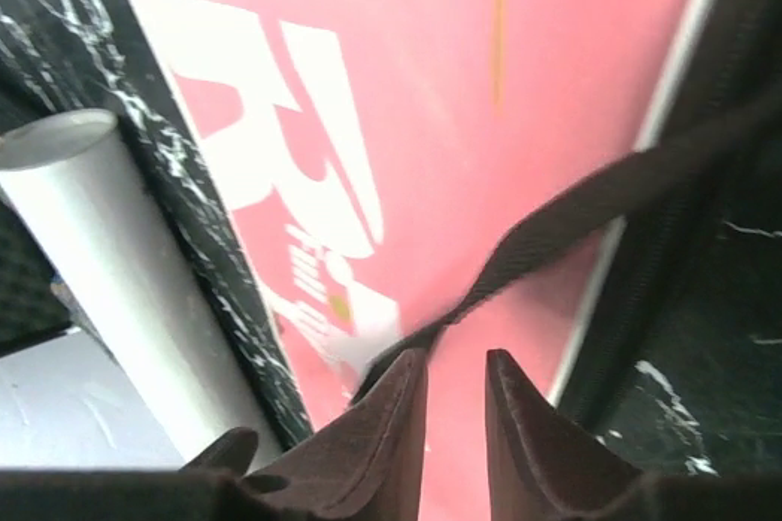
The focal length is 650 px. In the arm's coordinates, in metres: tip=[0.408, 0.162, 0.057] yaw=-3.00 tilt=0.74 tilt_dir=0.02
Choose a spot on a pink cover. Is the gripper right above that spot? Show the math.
Pink cover: at (411, 58)
Going straight down, the gripper lands at: (533, 297)
Offset right in the picture ≈ -0.039 m
Offset up in the picture ≈ 0.051 m
Picture right, in the arm's axes = (cos(yaw), sin(yaw)) = (cos(-3.00), sin(-3.00)) = (-0.990, -0.141)
Picture up, in the arm's axes = (-sin(yaw), cos(yaw)) = (0.141, -0.990)
Move = offset right × picture right + offset up × picture up = -0.039 × (-0.990, -0.141) + 0.051 × (0.141, -0.990) = (0.046, -0.045) m
Goal = tip + move = (0.408, 0.162) + (0.046, -0.045) = (0.454, 0.117) m
Distance to move = √(0.046² + (-0.045)²) = 0.064 m
Lined up (within 0.02 m)? 0.064 ≥ 0.02, so no
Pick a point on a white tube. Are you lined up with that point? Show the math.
White tube: at (63, 167)
Going straight down, the gripper lands at: (533, 297)
Offset right in the picture ≈ -0.261 m
Offset up in the picture ≈ -0.066 m (measured in the arm's xy plane; from this camera angle, the point appears above the landing spot)
Picture right, in the arm's axes = (cos(yaw), sin(yaw)) = (cos(-3.00), sin(-3.00)) = (-0.990, -0.141)
Picture up, in the arm's axes = (-sin(yaw), cos(yaw)) = (0.141, -0.990)
Move = offset right × picture right + offset up × picture up = -0.261 × (-0.990, -0.141) + (-0.066) × (0.141, -0.990) = (0.249, 0.102) m
Goal = tip + move = (0.408, 0.162) + (0.249, 0.102) = (0.657, 0.264) m
Distance to move = √(0.249² + 0.102²) = 0.269 m
Lined up (within 0.02 m)? 0.269 ≥ 0.02, so no
